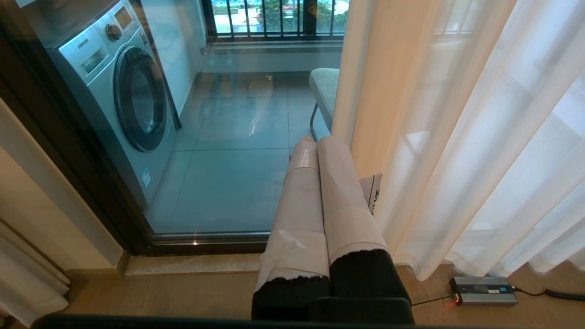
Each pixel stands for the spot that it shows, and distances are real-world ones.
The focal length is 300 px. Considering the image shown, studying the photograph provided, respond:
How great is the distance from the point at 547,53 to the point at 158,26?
813mm

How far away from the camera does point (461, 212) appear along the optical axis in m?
0.913

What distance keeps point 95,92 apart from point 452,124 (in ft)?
2.876

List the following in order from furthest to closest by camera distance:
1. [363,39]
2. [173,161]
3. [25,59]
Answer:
1. [173,161]
2. [25,59]
3. [363,39]

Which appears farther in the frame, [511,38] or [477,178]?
[477,178]

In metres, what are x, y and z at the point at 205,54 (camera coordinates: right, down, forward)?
(-0.212, -0.273, 0.705)

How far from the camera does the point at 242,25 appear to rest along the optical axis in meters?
0.658

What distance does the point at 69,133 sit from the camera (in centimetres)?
81.8

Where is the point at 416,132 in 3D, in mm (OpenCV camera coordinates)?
(282, -84, 681)

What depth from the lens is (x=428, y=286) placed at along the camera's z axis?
4.088 ft

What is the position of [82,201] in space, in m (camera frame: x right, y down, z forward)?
(-0.729, 0.113, 1.010)

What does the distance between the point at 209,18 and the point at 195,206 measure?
721 mm

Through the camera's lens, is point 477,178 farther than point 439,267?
No

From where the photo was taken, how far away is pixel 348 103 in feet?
1.907

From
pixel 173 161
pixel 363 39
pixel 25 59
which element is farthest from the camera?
pixel 173 161

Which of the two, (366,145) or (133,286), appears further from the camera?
(133,286)

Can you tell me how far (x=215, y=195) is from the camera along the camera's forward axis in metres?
1.103

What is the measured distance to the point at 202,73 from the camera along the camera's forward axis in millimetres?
744

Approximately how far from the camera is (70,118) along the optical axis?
31.67 inches

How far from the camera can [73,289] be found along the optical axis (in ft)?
4.006

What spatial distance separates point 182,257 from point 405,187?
0.999 meters

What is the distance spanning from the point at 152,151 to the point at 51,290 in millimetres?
742

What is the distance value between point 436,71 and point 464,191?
0.450 metres
